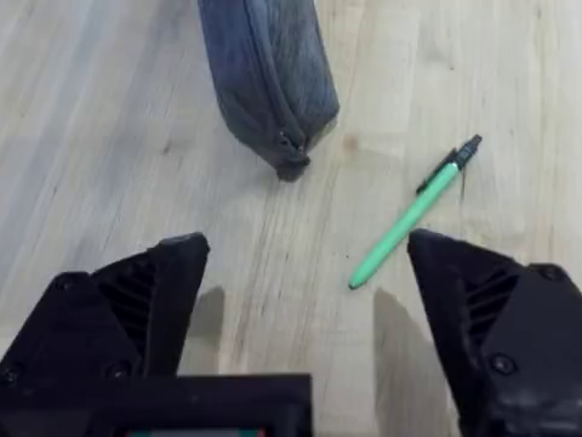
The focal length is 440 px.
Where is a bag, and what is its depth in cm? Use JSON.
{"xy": [264, 66], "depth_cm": 24.5}
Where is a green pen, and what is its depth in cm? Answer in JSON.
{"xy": [411, 216], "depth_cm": 29.8}
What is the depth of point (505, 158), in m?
0.33
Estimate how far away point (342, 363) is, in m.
0.27
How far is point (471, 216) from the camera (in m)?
0.31
